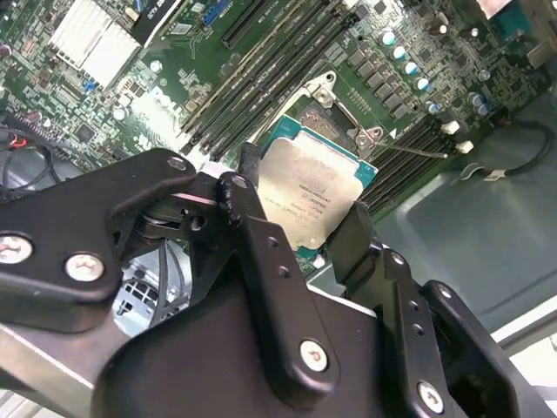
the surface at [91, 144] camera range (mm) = 271
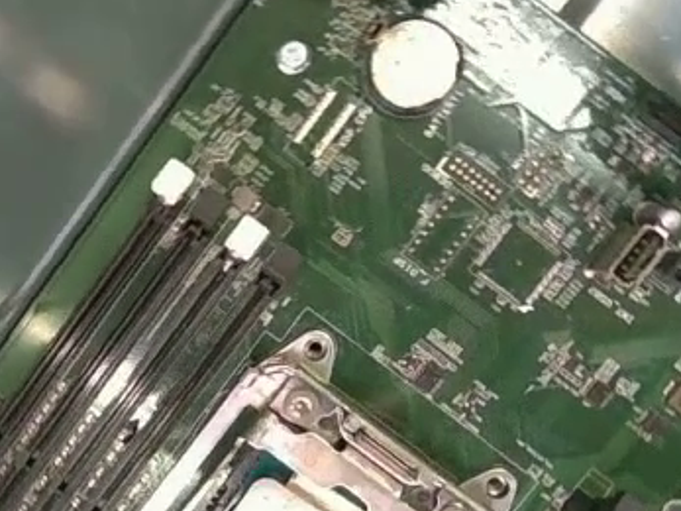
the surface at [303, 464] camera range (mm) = 186
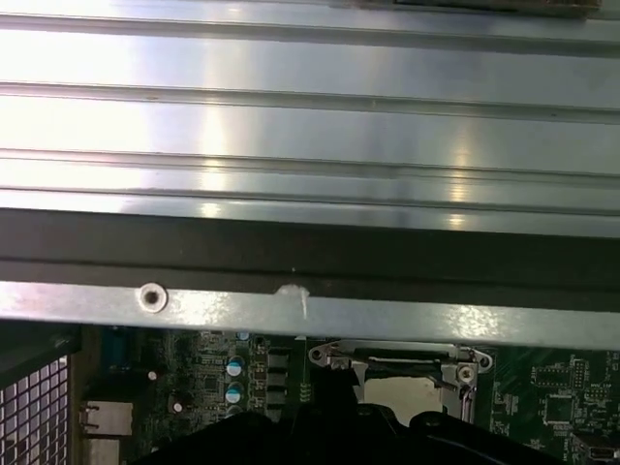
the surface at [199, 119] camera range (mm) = 226
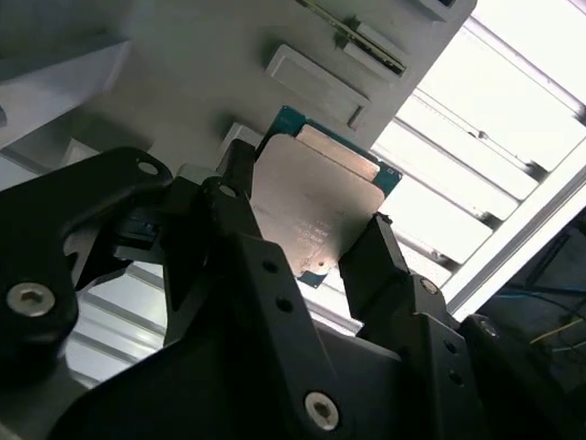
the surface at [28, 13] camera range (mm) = 217
